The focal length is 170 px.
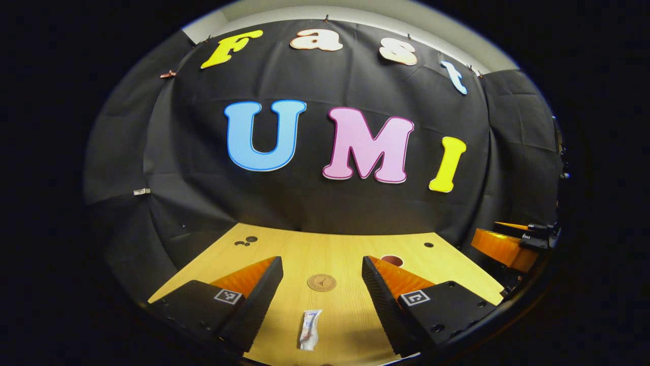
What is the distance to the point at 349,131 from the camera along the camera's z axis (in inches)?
23.16

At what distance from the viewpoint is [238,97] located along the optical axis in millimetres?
517

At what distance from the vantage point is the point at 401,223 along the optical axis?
2.444ft

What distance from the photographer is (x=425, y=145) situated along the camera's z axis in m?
0.607

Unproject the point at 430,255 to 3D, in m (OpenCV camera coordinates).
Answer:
(0.487, 0.362, 0.576)

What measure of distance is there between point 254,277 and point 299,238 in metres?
0.610

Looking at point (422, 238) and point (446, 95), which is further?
point (422, 238)

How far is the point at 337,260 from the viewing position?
55.3cm

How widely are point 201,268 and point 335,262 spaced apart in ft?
1.597

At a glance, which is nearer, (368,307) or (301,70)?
(368,307)

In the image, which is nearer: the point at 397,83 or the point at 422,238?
the point at 397,83

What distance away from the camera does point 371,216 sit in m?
0.726

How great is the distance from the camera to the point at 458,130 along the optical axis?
0.563m

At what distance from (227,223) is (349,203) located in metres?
0.630

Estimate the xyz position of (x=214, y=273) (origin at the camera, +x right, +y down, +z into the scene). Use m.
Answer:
(-0.359, 0.314, 0.360)

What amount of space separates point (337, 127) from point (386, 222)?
1.786ft

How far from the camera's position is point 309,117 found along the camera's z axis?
567 millimetres

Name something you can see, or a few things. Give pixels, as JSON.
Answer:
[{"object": "toothpaste", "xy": [309, 329]}]
